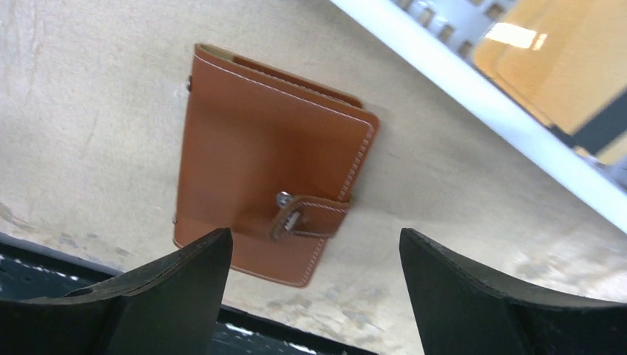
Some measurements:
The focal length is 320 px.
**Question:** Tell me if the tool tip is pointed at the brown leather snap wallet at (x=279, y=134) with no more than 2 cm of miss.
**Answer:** No.

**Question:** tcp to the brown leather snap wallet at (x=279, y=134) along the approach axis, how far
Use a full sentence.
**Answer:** To be level with the brown leather snap wallet at (x=279, y=134), the gripper must still advance 22 mm.

